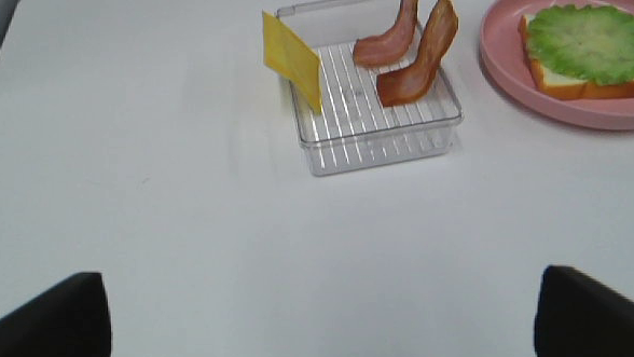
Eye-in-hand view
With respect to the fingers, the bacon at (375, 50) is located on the right.
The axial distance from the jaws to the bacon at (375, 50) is 44 centimeters.
